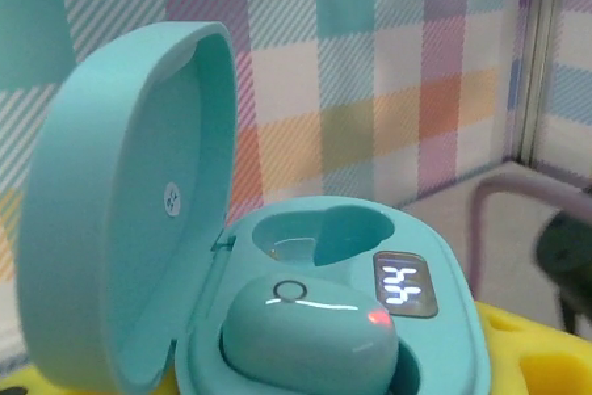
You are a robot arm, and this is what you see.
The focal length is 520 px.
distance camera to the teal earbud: 5.7 centimetres
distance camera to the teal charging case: 9.7 centimetres
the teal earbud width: 1.4 centimetres
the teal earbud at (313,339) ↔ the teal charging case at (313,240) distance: 4.0 centimetres
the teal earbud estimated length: 2.1 centimetres
